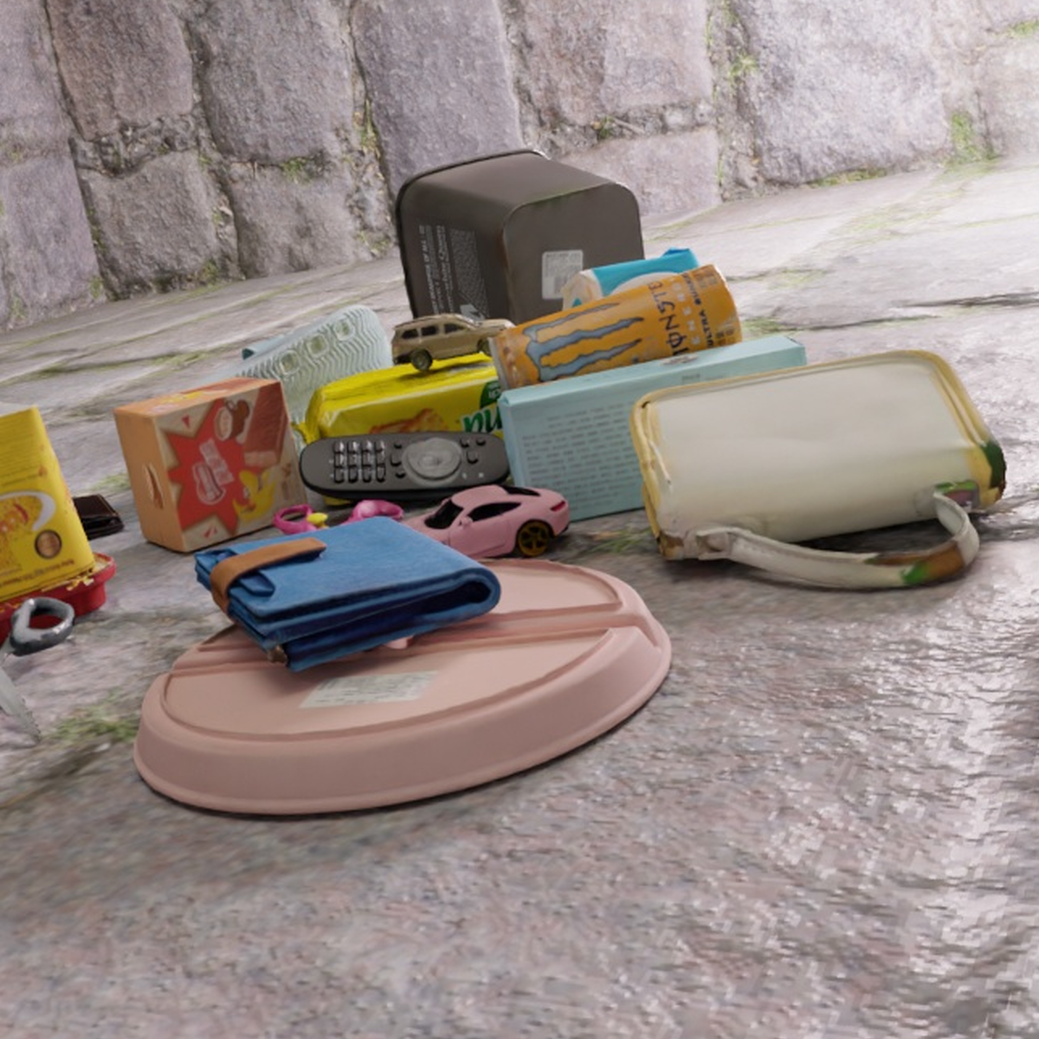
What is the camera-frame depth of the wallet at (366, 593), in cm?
65.3
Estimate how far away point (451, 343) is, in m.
1.032
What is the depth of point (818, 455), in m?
0.677
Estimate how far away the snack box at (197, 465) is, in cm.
98.4
